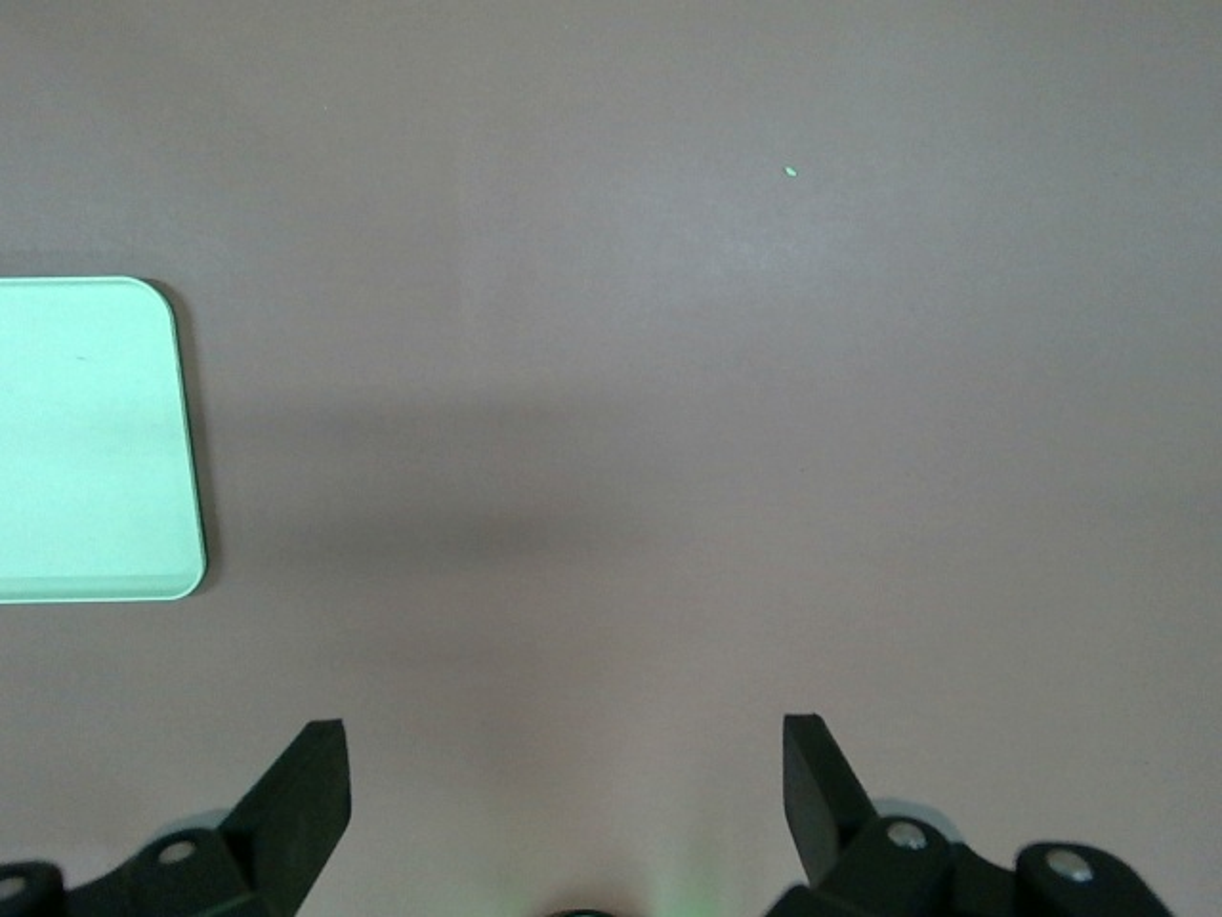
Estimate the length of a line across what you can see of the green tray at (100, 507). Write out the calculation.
Real size ~ 27.1 cm
Edge pixels: (97, 277), (103, 600)
Size in the image = sqrt((103 - 97)**2 + (600 - 277)**2) = 323 px
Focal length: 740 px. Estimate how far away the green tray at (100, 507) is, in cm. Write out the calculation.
Distance = focal length * real size / size in the image = 740 * 27.1 / 323 = 62.1 cm
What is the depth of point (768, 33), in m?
0.535
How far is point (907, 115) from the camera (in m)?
0.547
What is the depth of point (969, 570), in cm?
62.5
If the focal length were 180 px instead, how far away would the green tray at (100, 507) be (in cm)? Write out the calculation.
Distance = focal length * real size / size in the image = 180 * 27.1 / 323 = 15.1 cm
